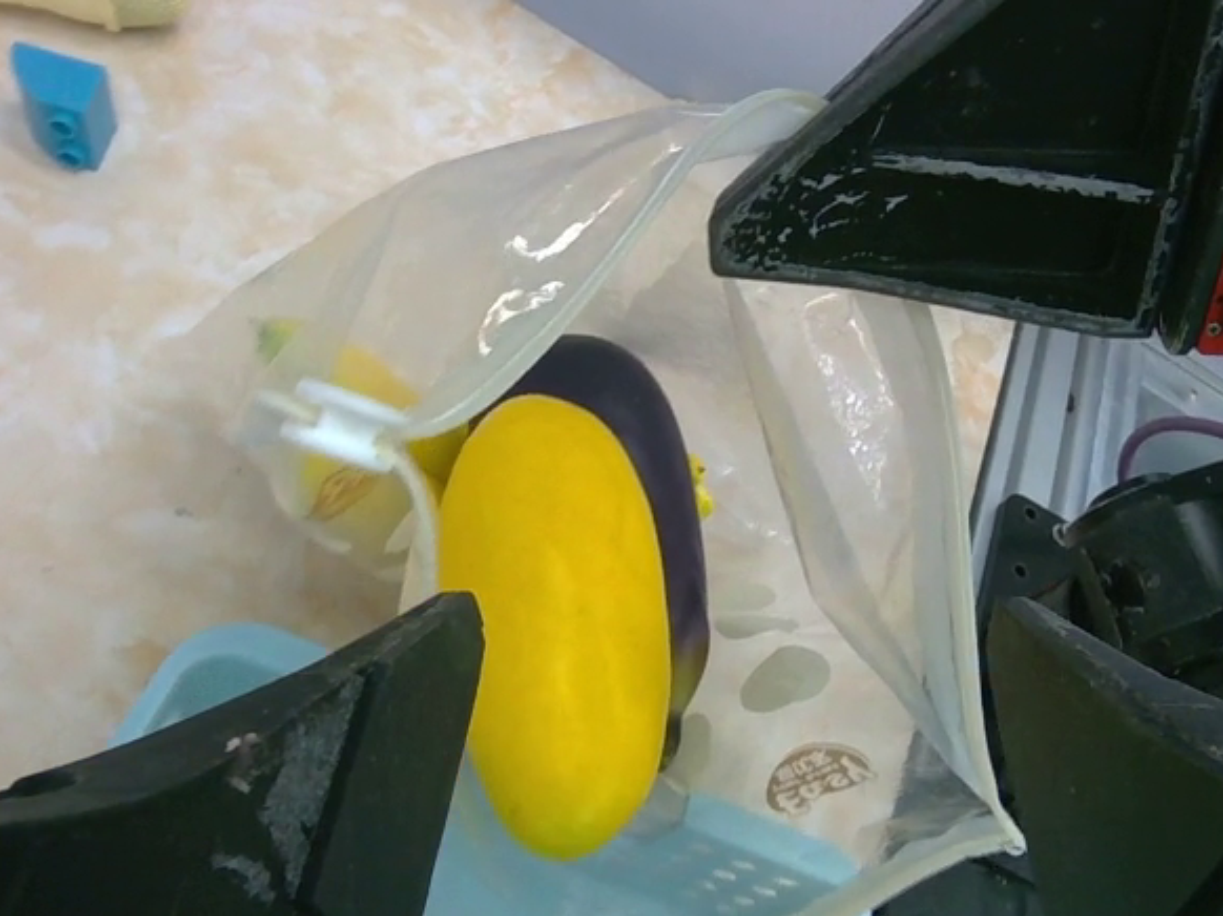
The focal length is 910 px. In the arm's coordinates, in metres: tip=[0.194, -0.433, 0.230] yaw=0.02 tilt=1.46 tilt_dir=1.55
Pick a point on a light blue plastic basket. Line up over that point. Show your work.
Light blue plastic basket: at (683, 883)
Spot straight below the gripper: (608, 756)
Offset right in the picture ≈ 0.047 m
Offset up in the picture ≈ -0.009 m
Picture right, in the arm's axes = (cos(yaw), sin(yaw)) = (cos(0.02), sin(0.02)) = (1.000, 0.020)
Picture up, in the arm's axes = (-sin(yaw), cos(yaw)) = (-0.020, 1.000)
Move = offset right × picture right + offset up × picture up = 0.047 × (1.000, 0.020) + (-0.009) × (-0.020, 1.000) = (0.047, -0.008) m
Target = tip + move = (0.194, -0.433) + (0.047, -0.008) = (0.241, -0.441) m
Distance to move = √(0.047² + (-0.008)²) = 0.048 m
Lined up before the move (within 0.02 m)? 0.048 ≥ 0.02, so no
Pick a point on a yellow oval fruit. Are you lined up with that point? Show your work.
Yellow oval fruit: at (547, 534)
Spot straight below the gripper: (608, 756)
Offset right in the picture ≈ -0.022 m
Offset up in the picture ≈ 0.047 m
Picture right, in the arm's axes = (cos(yaw), sin(yaw)) = (cos(0.02), sin(0.02)) = (1.000, 0.020)
Picture up, in the arm's axes = (-sin(yaw), cos(yaw)) = (-0.020, 1.000)
Move = offset right × picture right + offset up × picture up = -0.022 × (1.000, 0.020) + 0.047 × (-0.020, 1.000) = (-0.023, 0.047) m
Target = tip + move = (0.194, -0.433) + (-0.023, 0.047) = (0.171, -0.386) m
Distance to move = √((-0.023)² + 0.047²) = 0.052 m
Lined up (within 0.02 m)? 0.052 ≥ 0.02, so no
